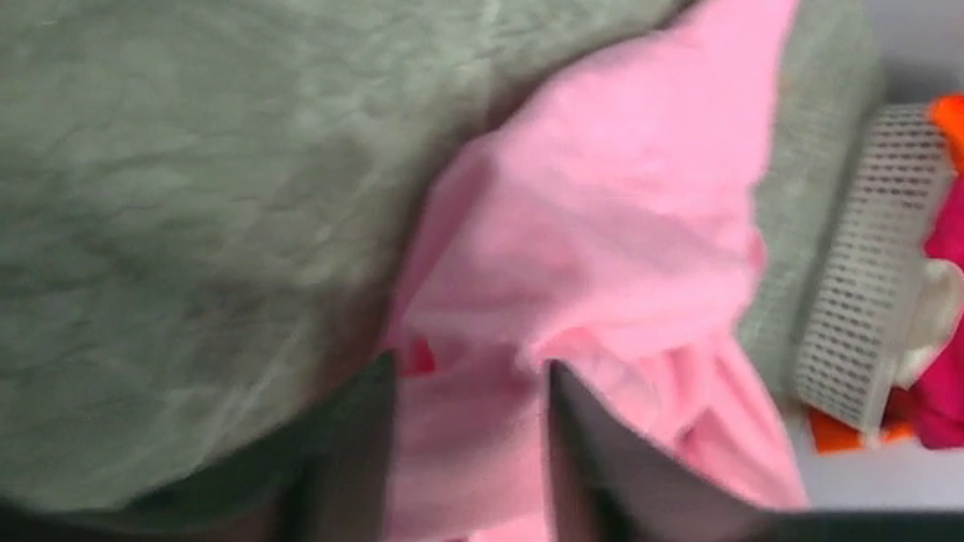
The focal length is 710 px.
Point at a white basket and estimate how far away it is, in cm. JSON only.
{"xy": [871, 275], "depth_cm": 64.6}
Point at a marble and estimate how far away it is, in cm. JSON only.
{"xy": [208, 65], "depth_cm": 14.5}
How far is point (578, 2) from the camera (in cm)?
24.4
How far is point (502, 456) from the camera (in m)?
0.182
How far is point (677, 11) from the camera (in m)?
0.305
